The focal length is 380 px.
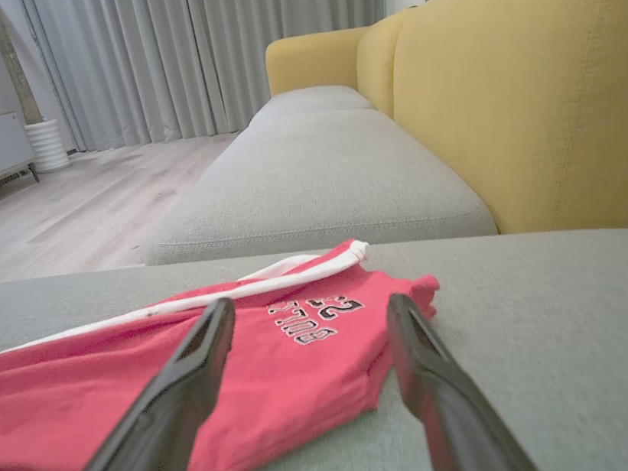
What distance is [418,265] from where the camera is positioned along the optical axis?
345 mm

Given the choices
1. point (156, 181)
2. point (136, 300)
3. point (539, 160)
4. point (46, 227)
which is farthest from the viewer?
point (156, 181)

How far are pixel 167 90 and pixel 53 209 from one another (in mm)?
1854

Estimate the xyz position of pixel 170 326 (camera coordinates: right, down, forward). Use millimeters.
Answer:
(-95, 60, 243)

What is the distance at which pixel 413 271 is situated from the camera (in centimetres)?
33.3

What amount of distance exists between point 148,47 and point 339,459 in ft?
12.728

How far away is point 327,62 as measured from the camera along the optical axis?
8.543ft

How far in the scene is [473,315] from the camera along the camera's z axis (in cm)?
26.5

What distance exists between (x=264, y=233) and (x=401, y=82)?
3.253 feet

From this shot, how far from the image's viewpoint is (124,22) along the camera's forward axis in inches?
128.86

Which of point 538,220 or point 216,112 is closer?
point 538,220

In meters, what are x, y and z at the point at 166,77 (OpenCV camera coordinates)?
(-1.299, -1.382, 3.450)

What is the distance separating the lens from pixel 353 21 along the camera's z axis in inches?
130.68

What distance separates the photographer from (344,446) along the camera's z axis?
0.588 ft

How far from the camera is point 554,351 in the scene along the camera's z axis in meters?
0.226

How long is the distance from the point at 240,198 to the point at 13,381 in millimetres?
475

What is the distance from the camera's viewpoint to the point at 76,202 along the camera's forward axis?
83.26 inches

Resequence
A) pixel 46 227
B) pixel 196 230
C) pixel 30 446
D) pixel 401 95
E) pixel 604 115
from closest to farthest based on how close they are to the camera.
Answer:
pixel 30 446, pixel 604 115, pixel 196 230, pixel 401 95, pixel 46 227

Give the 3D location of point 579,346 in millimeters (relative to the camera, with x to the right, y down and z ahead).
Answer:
(165, 69, 229)

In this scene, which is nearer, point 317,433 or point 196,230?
point 317,433

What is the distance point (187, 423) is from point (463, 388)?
0.182 ft

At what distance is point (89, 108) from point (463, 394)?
4.212 meters

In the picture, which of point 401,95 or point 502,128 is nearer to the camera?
point 502,128
